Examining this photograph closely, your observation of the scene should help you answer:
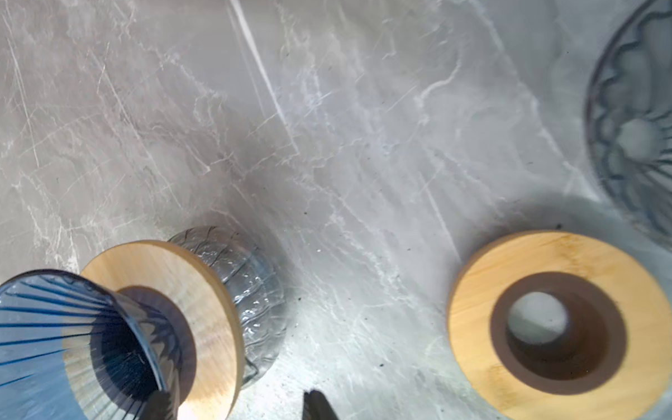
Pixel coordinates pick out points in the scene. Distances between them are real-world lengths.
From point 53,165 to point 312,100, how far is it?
0.23 meters

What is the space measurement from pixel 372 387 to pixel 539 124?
18.5 centimetres

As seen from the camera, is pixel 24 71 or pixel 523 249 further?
pixel 24 71

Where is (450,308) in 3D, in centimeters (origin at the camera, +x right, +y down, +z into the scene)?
(6.1, 5.2, 23.8)

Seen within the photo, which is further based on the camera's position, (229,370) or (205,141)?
(205,141)

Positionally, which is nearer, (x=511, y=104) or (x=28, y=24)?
(x=511, y=104)

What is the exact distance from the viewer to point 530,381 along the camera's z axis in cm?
23.5

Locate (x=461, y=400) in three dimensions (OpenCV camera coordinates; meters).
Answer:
(0.073, 0.111, 0.265)

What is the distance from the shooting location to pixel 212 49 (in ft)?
0.88

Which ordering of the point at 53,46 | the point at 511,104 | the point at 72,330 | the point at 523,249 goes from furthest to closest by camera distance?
the point at 53,46 > the point at 511,104 > the point at 523,249 > the point at 72,330

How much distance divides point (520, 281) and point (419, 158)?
85 millimetres

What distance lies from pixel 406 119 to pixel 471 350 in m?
0.13

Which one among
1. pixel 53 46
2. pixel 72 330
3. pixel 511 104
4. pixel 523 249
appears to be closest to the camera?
pixel 72 330

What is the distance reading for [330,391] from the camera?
0.27 m

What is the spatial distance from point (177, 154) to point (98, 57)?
0.11 meters

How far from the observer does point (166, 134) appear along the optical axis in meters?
0.27

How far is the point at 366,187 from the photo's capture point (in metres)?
0.26

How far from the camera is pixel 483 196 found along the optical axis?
25.9 centimetres

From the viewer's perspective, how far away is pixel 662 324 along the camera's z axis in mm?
229

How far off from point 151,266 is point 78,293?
0.03m

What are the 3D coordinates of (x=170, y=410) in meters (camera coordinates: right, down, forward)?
(-0.039, 0.044, 0.082)

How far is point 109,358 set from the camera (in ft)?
0.56

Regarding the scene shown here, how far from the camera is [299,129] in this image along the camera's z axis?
26.6cm
